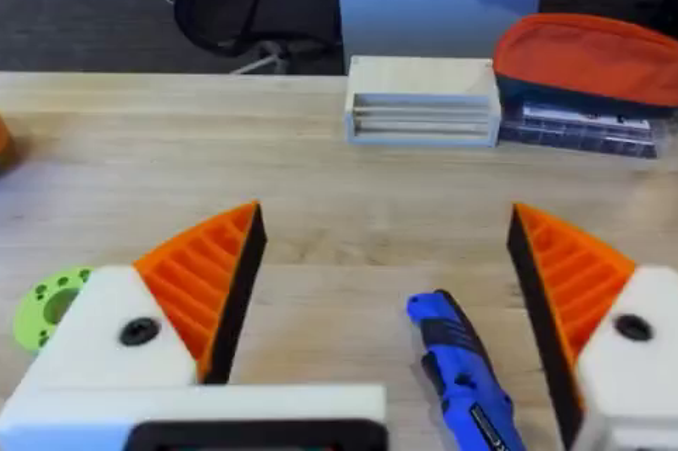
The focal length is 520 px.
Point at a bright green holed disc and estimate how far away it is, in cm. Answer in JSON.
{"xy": [51, 306], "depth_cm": 47.5}
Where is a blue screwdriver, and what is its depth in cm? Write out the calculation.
Position in the image: (460, 381)
Opposite edges: (434, 386), (491, 364)
Size in pixels = sqrt((491 - 434)^2 + (386 - 364)^2) = 61 px
Actual size ≈ 5.0 cm
Distance from the camera = focal length * actual size / size in pixels = 520 * 5.0 / 61 = 42.6 cm
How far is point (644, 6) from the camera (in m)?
2.529
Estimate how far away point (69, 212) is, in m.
0.567
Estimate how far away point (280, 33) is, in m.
1.571
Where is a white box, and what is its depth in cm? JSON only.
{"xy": [421, 100], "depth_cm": 61.9}
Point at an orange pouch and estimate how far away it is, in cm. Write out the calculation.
Position in the image: (598, 59)
Opposite edges: (595, 112), (602, 17)
Size in pixels = sqrt((602 - 595)^2 + (112 - 17)^2) = 95 px
Actual size ≈ 10.8 cm
Distance from the camera = focal length * actual size / size in pixels = 520 * 10.8 / 95 = 59.1 cm
